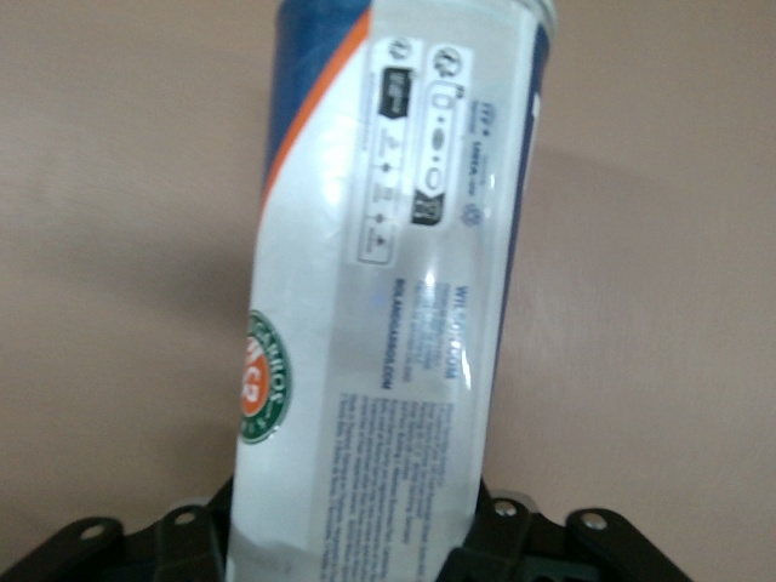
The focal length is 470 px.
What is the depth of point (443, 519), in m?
0.100
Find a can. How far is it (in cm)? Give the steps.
Pixel: (388, 304)
Opposite edges: (253, 277), (504, 302)
Apparent size = sqrt((504 - 253)**2 + (302 - 277)**2) = 252 px
True size ~ 5.4 cm
Distance from the camera = focal length * true size / apparent size = 470 * 5.4 / 252 = 10.1 cm
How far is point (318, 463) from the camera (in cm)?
9.6
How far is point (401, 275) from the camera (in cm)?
9.5
